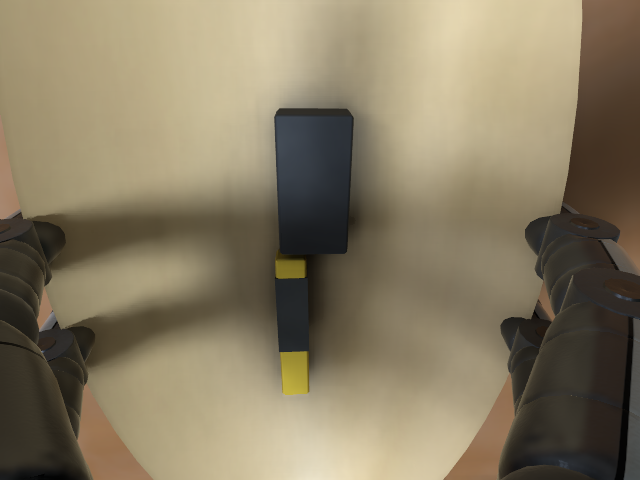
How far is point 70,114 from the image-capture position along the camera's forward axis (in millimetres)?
103

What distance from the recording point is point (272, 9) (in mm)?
113

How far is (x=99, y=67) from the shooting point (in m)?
0.10

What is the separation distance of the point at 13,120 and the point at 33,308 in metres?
0.05

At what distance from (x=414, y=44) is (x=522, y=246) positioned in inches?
2.73

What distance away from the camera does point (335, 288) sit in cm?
16.6

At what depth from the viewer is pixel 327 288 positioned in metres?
0.17

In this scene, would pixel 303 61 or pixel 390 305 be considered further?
pixel 390 305

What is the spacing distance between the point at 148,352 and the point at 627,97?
211mm

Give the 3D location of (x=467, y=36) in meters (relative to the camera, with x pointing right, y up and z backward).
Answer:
(0.041, 0.056, -0.107)

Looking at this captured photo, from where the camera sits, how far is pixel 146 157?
0.404ft

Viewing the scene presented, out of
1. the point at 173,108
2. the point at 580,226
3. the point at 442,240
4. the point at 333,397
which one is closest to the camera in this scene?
the point at 580,226

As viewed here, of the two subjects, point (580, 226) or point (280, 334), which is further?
point (280, 334)

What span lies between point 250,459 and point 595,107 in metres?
0.21

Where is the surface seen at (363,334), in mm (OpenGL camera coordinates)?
(19, -42, -173)

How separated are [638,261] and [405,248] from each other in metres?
0.13

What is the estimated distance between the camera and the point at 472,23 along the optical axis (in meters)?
0.10

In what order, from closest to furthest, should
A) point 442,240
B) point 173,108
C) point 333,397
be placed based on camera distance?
1. point 173,108
2. point 442,240
3. point 333,397

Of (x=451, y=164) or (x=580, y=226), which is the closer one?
(x=580, y=226)

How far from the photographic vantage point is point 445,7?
0.344ft

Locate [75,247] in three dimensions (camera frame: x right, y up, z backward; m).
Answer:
(-0.074, -0.002, -0.117)

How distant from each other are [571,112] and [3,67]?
0.442 ft

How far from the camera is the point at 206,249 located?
15.0 cm
